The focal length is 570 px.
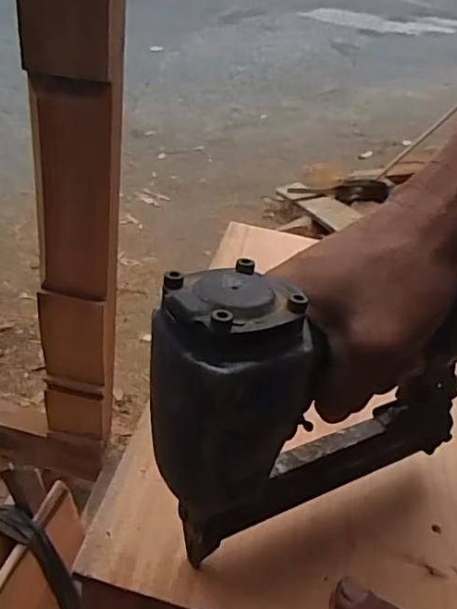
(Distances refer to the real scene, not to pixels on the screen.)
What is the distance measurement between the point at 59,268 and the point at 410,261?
0.69 metres

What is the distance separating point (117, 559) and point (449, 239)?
0.24m

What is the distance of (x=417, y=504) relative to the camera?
388 millimetres

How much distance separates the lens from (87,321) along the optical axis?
2.941 ft

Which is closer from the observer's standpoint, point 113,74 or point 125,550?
point 125,550

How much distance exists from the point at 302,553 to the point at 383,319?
0.564 ft

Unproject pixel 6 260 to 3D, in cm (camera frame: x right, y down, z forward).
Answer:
(-79.3, -15.3, 198.4)

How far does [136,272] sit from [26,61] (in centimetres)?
138.1

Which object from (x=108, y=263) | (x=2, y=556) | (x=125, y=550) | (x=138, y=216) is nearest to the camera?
(x=125, y=550)

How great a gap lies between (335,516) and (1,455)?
959 millimetres

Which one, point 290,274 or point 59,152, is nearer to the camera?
point 290,274

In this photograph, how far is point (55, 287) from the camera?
0.88 metres

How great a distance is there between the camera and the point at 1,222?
7.340 feet

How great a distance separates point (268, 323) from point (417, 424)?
0.672 feet

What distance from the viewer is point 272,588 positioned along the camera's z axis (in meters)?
0.31

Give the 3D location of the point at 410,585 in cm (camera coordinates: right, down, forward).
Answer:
(10.6, 16.5, 32.5)

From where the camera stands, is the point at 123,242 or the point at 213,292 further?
the point at 123,242

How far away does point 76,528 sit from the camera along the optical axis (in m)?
0.72

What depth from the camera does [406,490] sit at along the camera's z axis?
1.303ft

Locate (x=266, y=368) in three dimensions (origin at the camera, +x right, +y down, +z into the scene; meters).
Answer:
(0.014, 0.025, 0.220)

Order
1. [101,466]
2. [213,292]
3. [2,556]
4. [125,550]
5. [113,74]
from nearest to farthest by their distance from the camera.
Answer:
[213,292] → [125,550] → [2,556] → [113,74] → [101,466]

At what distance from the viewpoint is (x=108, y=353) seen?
944 mm

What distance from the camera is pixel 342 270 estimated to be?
259mm
